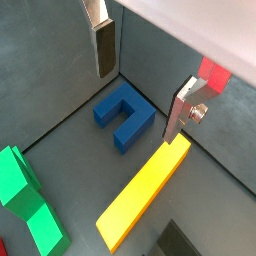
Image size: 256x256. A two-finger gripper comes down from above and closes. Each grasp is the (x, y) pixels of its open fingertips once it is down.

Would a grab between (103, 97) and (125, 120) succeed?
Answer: Yes

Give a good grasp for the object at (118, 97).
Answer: [[122, 118], [149, 140]]

